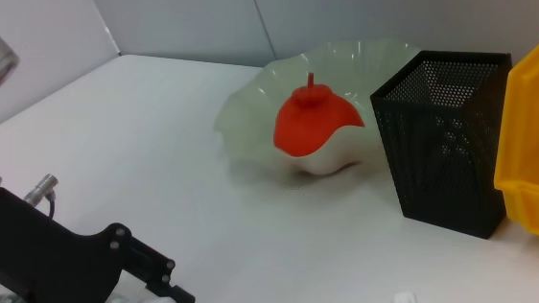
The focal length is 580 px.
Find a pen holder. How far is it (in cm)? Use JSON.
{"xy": [438, 108], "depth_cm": 36.8}
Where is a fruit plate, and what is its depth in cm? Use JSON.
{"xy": [358, 66], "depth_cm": 62.7}
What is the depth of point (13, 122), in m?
0.926
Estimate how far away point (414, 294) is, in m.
0.379
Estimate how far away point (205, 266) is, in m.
0.473
